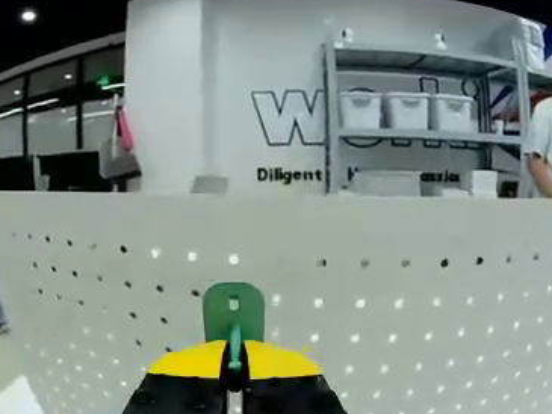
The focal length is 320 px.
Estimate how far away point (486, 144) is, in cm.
211.3
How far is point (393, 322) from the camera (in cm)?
17.0
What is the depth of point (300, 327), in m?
0.185
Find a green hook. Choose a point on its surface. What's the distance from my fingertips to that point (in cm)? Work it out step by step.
Where the fingertips would meet: at (261, 323), depth ~ 12.8 cm
Green hook: at (233, 316), depth ~ 12.7 cm
Ahead = object depth - fingertip depth = 12.7 - 12.8 = -0.1 cm
Right of the fingertips ~ -1.2 cm
Down from the fingertips ~ -0.4 cm
Distance = sqrt(ahead**2 + right**2 + down**2) = sqrt((-0.1)**2 + (-1.2)**2 + (-0.4)**2) = 1.3 cm
